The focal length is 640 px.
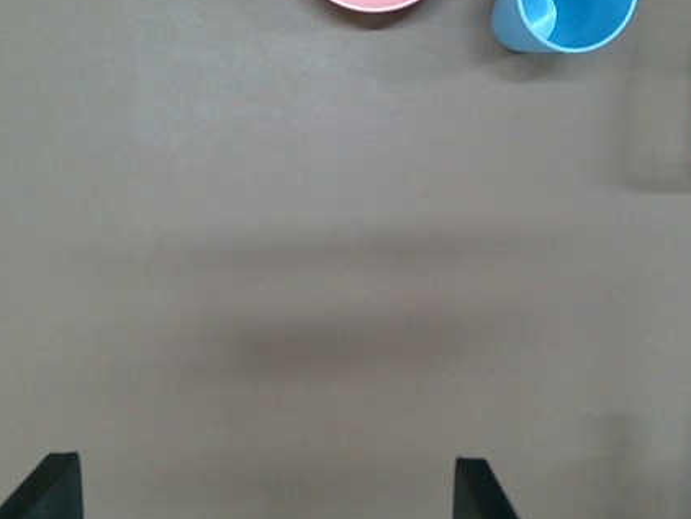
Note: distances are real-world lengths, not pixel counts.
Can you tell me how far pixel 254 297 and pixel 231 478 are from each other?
0.175 meters

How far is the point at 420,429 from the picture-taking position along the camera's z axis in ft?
1.944

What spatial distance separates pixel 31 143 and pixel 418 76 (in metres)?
0.333

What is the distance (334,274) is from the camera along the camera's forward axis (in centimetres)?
56.0

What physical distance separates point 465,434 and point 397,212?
0.218 meters

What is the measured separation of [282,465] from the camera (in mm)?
590

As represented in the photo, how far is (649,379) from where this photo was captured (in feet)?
1.964

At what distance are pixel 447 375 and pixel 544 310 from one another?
0.105 metres

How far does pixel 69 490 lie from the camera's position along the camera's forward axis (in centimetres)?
14.2

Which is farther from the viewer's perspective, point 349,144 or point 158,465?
point 158,465

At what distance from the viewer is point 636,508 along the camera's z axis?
623 millimetres

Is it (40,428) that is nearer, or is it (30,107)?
(30,107)

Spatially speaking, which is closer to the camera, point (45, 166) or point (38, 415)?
point (45, 166)

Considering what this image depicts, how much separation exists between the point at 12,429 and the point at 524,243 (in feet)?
1.617

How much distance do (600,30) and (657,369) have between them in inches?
12.52

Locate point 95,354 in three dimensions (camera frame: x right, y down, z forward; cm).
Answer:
(-22.4, 8.5, 55.9)

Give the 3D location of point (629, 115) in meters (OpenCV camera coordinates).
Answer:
(0.244, -0.125, 0.552)

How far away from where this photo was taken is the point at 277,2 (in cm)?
51.4

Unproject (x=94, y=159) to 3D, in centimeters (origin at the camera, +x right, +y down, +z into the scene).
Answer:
(-21.5, -8.5, 52.7)

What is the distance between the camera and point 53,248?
0.539 meters

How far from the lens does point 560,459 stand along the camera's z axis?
607 mm
